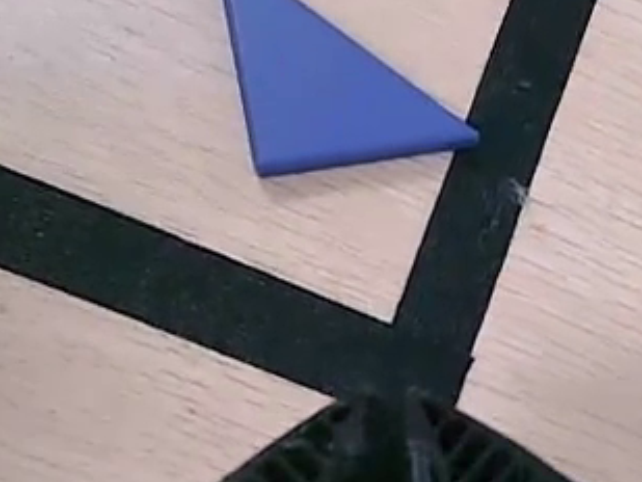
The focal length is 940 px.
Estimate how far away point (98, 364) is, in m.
0.19
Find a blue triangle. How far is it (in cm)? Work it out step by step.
Pixel: (321, 79)
Endpoints: (254, 169), (351, 37)
Apparent size = sqrt((351 - 254)**2 + (169 - 37)**2) = 164 px
Actual size ~ 3.4 cm
Distance = focal length * actual size / apparent size = 940 * 3.4 / 164 = 19.5 cm
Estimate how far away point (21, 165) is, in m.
0.19
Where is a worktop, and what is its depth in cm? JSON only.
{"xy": [21, 410], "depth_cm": 18.2}
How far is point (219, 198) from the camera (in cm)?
19.4
